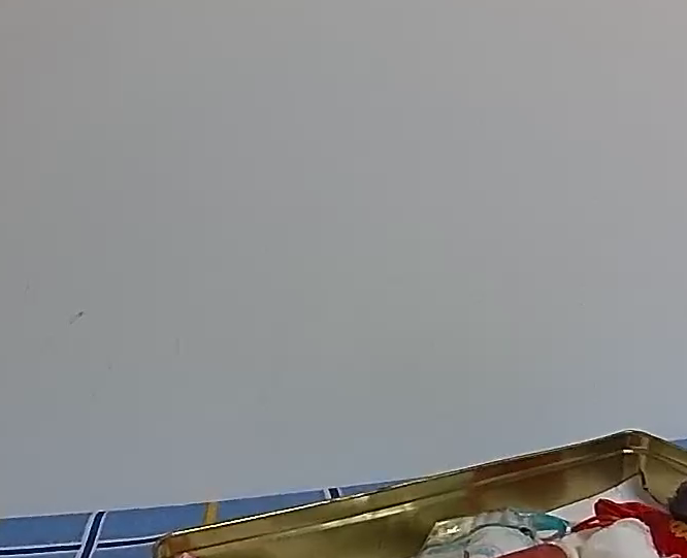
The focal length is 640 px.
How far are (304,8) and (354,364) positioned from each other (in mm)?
234

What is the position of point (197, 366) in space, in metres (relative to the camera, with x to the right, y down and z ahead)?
(-0.093, 0.055, 0.395)

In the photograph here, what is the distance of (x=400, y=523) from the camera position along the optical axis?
0.992ft

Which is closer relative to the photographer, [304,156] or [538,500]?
[538,500]

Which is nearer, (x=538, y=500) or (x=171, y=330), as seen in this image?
(x=538, y=500)

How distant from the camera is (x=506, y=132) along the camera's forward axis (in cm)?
40.9

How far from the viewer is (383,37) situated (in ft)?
1.28

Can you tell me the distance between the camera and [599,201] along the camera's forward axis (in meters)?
0.43

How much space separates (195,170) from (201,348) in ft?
0.37

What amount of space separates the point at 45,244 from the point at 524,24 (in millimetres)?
344

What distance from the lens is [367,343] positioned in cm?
41.2

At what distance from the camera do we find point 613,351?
17.45 inches

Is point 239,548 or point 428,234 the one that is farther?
point 428,234

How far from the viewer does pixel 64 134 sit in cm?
36.6

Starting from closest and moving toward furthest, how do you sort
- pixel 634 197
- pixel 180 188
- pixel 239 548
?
pixel 239 548 < pixel 180 188 < pixel 634 197

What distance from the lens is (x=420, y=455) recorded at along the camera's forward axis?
42.7 cm

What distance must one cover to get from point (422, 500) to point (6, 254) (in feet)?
0.96

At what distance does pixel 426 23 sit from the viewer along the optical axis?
391 mm

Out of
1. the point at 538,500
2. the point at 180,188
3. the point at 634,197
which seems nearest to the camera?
the point at 538,500

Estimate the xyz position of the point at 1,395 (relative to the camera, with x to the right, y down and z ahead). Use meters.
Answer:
(-0.227, 0.069, 0.374)

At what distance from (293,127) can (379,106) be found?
5.5 centimetres

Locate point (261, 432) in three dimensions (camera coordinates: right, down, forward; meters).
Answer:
(-0.054, 0.100, 0.406)

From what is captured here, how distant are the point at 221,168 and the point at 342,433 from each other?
0.19m
